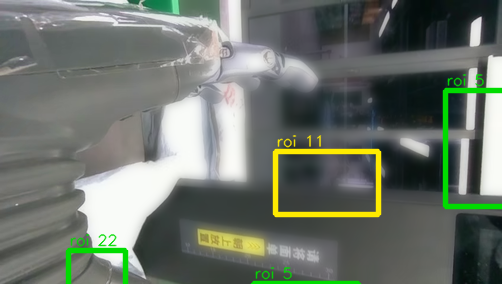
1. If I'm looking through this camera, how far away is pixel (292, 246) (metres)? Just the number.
0.294
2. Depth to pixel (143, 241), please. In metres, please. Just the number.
0.380
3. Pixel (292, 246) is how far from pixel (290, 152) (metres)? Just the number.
3.364
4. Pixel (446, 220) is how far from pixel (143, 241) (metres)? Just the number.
0.381
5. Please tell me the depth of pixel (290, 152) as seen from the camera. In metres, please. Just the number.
3.620
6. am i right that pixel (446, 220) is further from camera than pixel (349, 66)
No
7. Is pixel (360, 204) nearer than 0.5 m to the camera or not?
Yes
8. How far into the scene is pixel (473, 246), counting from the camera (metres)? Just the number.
0.230
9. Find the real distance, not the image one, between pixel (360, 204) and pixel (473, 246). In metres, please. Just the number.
0.101
